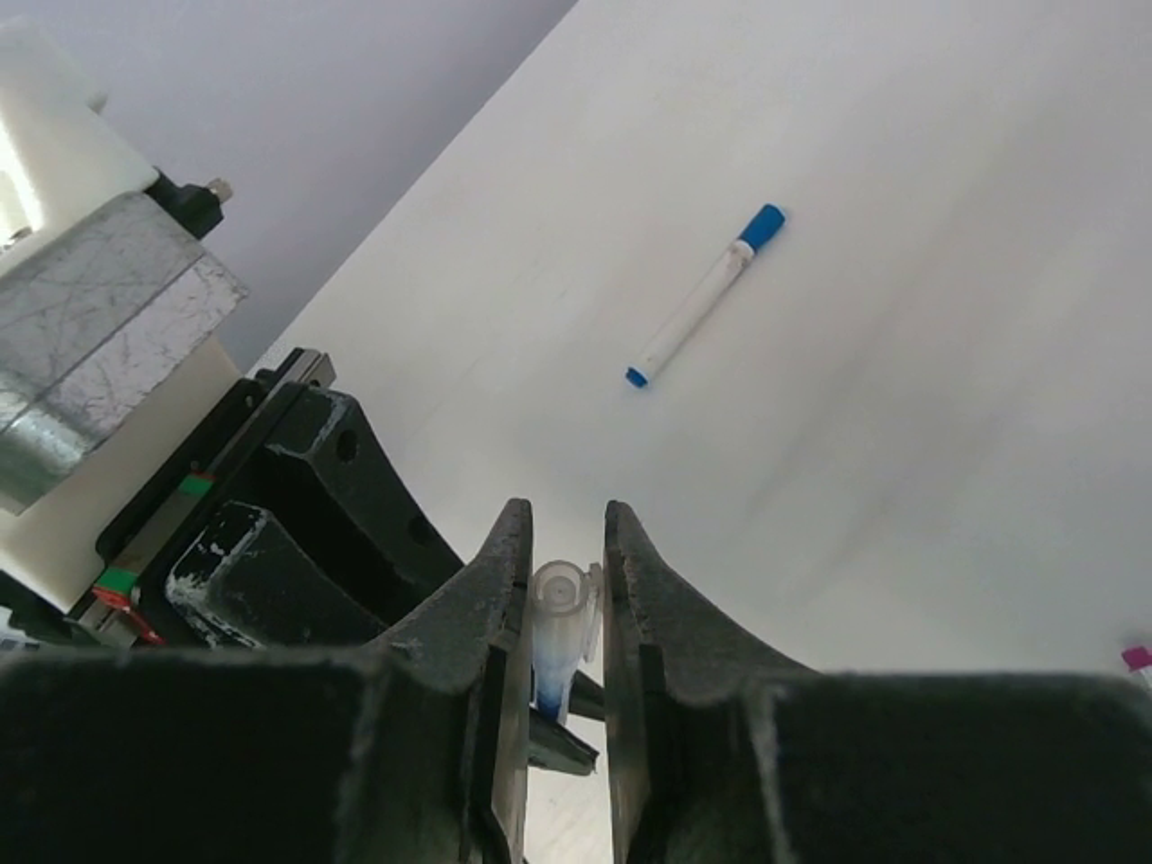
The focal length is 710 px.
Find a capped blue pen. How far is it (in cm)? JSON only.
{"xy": [702, 297], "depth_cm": 44.0}
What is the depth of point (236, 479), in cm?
14.6
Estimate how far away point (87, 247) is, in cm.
9.9
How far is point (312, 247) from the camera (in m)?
0.689
